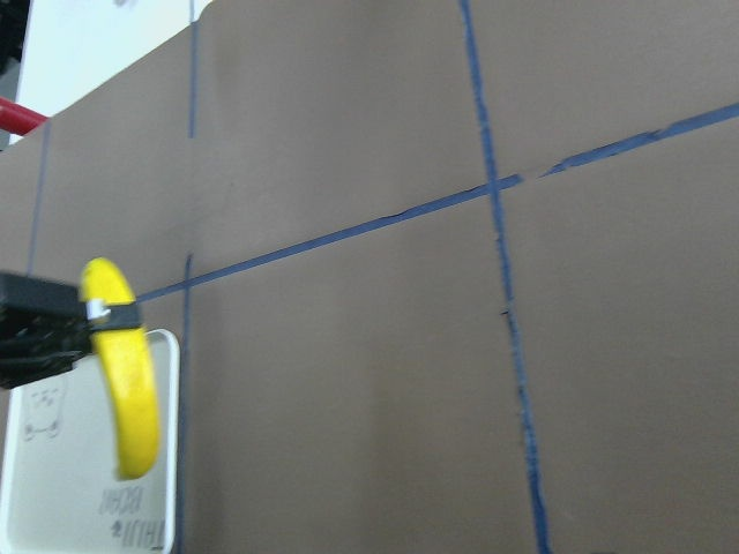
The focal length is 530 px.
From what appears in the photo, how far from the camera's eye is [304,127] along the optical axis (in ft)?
2.012

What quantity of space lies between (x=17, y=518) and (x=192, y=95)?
656 millimetres

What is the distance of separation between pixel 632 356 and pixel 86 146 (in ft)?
2.864

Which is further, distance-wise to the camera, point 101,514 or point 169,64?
point 169,64

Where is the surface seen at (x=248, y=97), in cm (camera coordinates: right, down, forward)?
(-15.5, -22.6, 67.8)

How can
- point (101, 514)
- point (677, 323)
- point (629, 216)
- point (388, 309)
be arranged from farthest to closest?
point (101, 514) > point (388, 309) > point (629, 216) > point (677, 323)

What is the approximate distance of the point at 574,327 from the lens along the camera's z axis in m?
0.409

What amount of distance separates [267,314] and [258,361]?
52mm

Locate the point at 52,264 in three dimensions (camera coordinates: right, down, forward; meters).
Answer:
(-0.517, -0.017, 0.866)

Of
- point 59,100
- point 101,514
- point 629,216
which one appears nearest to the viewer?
point 629,216

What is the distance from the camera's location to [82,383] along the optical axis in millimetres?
748

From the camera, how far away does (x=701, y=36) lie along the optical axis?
0.402m

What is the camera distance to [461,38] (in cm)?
52.0

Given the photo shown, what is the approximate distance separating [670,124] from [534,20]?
161 millimetres

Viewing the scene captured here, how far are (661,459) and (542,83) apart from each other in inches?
12.36

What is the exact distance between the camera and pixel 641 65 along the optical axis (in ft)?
1.384

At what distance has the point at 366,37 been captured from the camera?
58.9 cm

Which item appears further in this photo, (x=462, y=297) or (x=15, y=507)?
(x=15, y=507)

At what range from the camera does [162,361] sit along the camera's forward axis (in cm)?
66.0

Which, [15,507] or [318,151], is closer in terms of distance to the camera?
[318,151]

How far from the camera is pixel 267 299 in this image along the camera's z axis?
59.1 centimetres

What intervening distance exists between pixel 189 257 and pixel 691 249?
547 mm

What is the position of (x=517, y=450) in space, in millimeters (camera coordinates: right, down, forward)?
(114, 136, 414)
